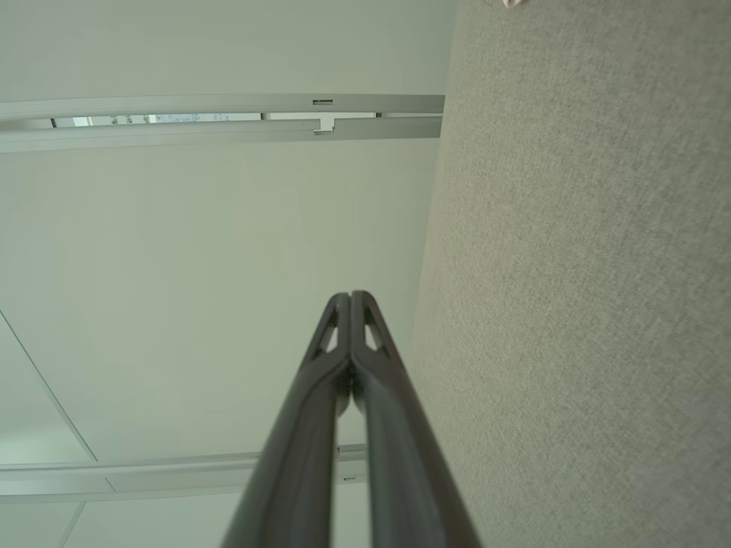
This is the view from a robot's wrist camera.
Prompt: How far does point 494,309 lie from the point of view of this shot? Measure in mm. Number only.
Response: 276

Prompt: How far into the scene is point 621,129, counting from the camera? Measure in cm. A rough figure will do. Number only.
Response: 16

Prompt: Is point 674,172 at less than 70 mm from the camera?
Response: No.

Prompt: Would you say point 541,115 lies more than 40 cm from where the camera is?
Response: No.

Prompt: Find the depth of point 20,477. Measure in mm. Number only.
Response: 1112

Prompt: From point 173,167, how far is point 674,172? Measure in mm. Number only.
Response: 732

